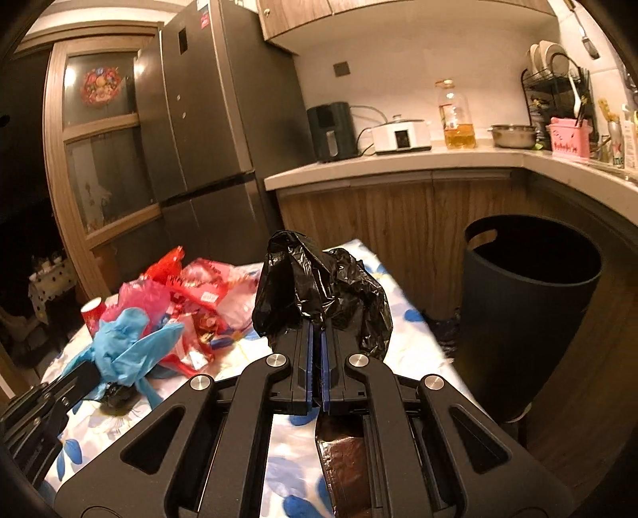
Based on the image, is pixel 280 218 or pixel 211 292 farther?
pixel 280 218

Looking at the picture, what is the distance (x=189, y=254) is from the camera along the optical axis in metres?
1.200

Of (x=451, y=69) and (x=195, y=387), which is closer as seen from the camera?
(x=195, y=387)

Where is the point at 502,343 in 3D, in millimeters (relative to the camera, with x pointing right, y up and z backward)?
(218, -106, -208)

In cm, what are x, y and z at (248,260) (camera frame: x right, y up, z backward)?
(-29.5, -3.0, -102.5)

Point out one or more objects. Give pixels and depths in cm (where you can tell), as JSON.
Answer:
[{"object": "crumpled black plastic bag", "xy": [323, 287], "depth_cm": 11.5}, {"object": "dark fridge", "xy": [207, 119], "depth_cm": 78.3}, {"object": "dark trash bin", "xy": [526, 302]}, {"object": "wooden-fronted kitchen counter", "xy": [398, 171], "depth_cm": 73.7}]

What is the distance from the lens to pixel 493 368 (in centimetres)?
22.8

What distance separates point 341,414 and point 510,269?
1.409 feet

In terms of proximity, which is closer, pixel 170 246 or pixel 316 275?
pixel 316 275

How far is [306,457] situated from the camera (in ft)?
0.473

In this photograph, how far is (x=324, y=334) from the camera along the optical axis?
98mm

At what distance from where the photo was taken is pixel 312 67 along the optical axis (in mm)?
1141

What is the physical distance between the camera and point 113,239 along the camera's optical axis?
3.131 ft

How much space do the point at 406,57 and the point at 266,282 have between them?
1434 mm

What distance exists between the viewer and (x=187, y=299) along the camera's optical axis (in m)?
0.294

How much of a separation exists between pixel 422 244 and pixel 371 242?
0.192 meters

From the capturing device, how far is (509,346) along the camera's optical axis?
0.655ft

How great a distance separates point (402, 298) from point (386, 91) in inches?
48.01
